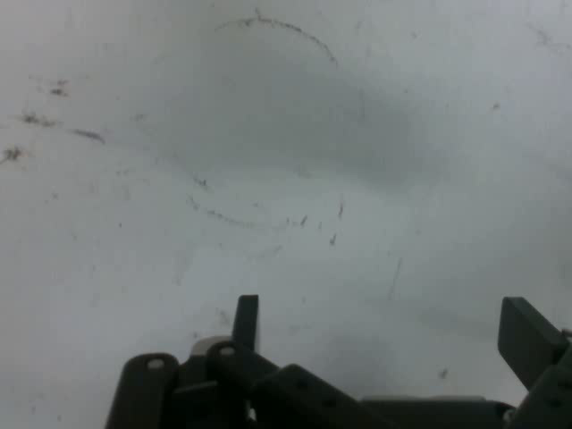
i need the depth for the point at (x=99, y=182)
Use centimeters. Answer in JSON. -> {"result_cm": 23}
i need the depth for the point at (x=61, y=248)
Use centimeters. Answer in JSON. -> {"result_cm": 24}
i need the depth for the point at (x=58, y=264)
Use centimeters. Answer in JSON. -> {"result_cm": 24}
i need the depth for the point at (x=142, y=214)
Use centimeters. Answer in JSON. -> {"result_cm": 24}
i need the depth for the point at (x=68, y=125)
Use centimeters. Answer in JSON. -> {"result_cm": 23}
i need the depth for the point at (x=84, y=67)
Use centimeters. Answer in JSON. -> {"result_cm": 23}
